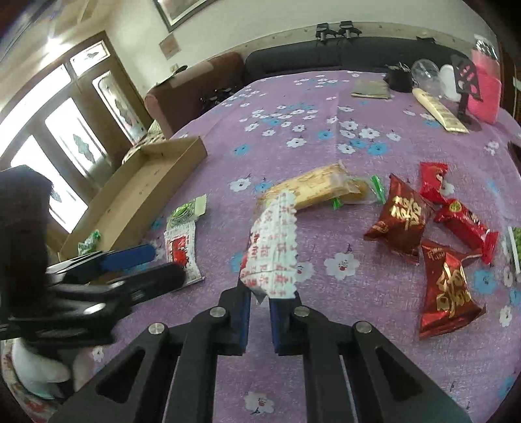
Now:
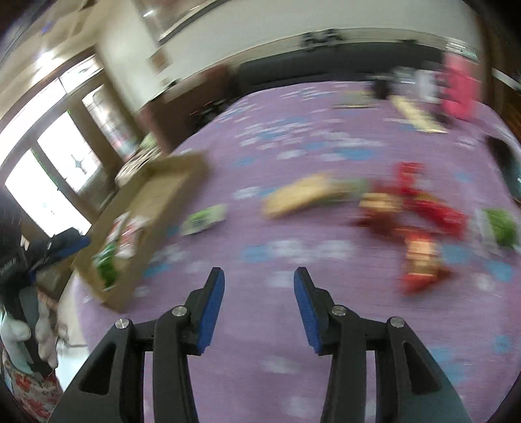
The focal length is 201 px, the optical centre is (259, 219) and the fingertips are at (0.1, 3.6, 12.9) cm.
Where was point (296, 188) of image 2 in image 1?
[297, 183]
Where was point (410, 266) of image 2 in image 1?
[430, 295]
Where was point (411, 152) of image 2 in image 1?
[431, 151]
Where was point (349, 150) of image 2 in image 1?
[361, 142]
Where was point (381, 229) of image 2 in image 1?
[397, 245]
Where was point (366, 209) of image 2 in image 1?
[380, 218]
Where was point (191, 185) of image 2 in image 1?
[184, 174]
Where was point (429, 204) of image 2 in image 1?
[459, 217]
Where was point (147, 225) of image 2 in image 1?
[131, 215]
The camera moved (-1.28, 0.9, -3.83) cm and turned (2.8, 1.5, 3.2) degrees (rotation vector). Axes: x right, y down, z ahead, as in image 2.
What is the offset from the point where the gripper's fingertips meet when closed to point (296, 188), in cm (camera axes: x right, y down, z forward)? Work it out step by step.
Same point in image 1: (297, 183)
Lens distortion: small
Without the rotation = (297, 183) rotated by (-2.8, -1.5, -3.2) degrees = (290, 191)
Parallax in x = 290 - 296 = -6 px, too small to triangulate
Depth by eye: about 21.9 cm
Right of the camera = (x - centre x) * depth / focal length = (296 - 259) * 21.9 / 201 = 4.0 cm
Down from the camera = (y - centre y) * depth / focal length = (188 - 219) * 21.9 / 201 = -3.4 cm
Offset = (right, down, depth) - fingertips = (4.0, -3.4, 21.9) - (0.1, 3.6, 12.9) = (3.9, -7.0, 9.0) cm
Is that point where the fingertips would close? no
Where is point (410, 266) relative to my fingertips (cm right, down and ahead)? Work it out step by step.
Same point in image 1: (430, 295)
Lens distortion: too large to triangulate
Depth by eye: about 12.8 cm
Right of the camera: about 12.4 cm
Down from the camera: about 3.8 cm
Offset = (right, down, depth) - fingertips = (12.4, 3.8, 12.8) - (0.1, 3.6, 12.9) = (12.3, 0.2, -0.1) cm
Is that point where the fingertips would close? no
